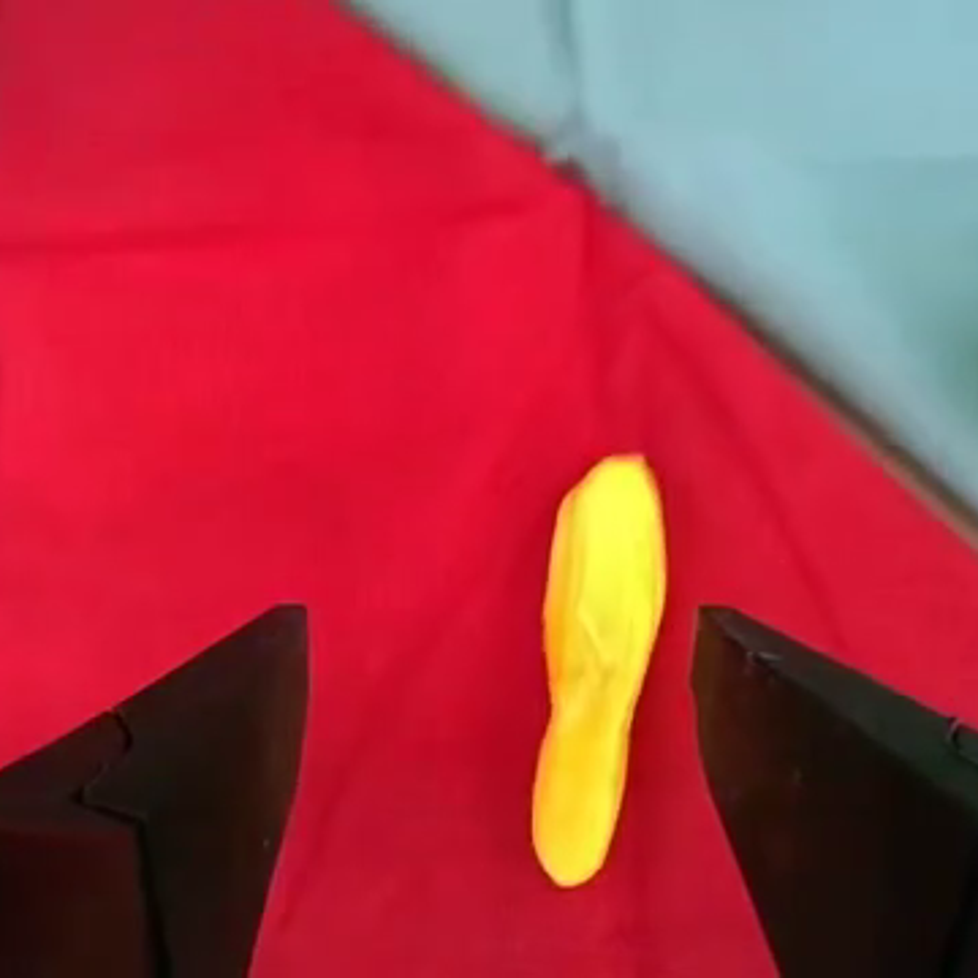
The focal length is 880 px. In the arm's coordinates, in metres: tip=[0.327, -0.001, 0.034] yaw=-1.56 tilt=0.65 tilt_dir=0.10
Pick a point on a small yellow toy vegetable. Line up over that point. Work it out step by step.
Small yellow toy vegetable: pixel (593, 666)
Where the gripper would land: (480, 677)
Error right in the picture ≈ 0.017 m
Error up in the picture ≈ 0.000 m
Picture right, in the arm's axes = (cos(yaw), sin(yaw)) = (cos(-1.56), sin(-1.56)) = (0.011, -1.000)
Picture up, in the arm's axes = (-sin(yaw), cos(yaw)) = (1.000, 0.011)
Move = error right * picture right + error up * picture up = 0.017 * (0.011, -1.000) + 0.000 * (1.000, 0.011) = (0.000, -0.017) m
New position = tip + move = (0.327, -0.001) + (0.000, -0.017) = (0.327, -0.018) m
Distance to move = sqrt(0.000^2 + (-0.017)^2) = 0.017 m
Already lined up (within 0.02 m)? 0.017 < 0.02, so yes
